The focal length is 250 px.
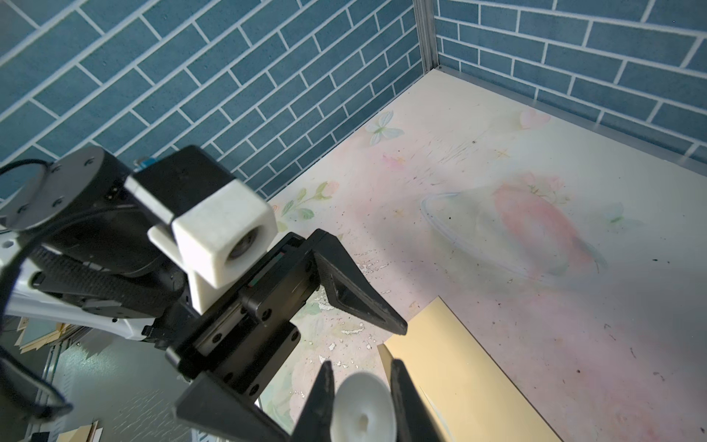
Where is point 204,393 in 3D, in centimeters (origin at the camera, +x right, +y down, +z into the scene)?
(-7.4, 7.3, 11.9)

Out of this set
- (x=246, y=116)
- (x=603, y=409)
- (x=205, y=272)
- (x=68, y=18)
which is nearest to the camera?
(x=205, y=272)

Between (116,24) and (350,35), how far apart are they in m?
0.428

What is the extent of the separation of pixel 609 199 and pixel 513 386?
295mm

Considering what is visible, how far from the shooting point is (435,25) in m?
0.639

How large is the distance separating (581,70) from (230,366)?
2.070 ft

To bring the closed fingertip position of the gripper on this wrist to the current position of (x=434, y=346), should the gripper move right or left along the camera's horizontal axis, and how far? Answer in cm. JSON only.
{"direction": "right", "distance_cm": 10.9}

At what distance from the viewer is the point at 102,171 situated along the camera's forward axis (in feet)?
0.446

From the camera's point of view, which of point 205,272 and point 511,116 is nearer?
point 205,272

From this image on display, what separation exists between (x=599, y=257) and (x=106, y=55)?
813 millimetres

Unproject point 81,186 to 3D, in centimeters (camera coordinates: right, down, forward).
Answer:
(-14.4, -2.2, 12.9)

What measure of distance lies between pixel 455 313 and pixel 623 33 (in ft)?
1.457

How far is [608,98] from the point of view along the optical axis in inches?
16.40

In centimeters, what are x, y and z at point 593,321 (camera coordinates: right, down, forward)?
(29.1, 10.5, 31.0)

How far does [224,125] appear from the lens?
22.12 inches

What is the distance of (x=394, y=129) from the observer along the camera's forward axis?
618 millimetres

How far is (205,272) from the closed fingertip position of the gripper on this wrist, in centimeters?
7.0

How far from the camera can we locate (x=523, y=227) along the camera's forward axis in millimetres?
394

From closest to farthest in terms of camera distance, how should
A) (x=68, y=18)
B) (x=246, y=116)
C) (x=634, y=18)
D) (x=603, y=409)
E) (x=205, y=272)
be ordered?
(x=205, y=272) < (x=603, y=409) < (x=634, y=18) < (x=68, y=18) < (x=246, y=116)

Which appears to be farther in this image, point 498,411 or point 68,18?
point 68,18

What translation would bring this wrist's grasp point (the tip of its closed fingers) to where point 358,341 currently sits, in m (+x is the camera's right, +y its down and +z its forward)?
(0.000, 0.116, 0.308)

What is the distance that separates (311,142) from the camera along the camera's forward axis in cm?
69.3

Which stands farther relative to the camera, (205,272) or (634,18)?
(634,18)

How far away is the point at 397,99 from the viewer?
66.9 centimetres

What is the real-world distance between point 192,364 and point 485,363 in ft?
1.104

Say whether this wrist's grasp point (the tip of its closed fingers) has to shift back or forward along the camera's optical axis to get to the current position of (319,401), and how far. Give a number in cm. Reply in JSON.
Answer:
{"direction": "back", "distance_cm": 2.1}

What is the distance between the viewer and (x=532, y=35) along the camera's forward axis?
18.06 inches
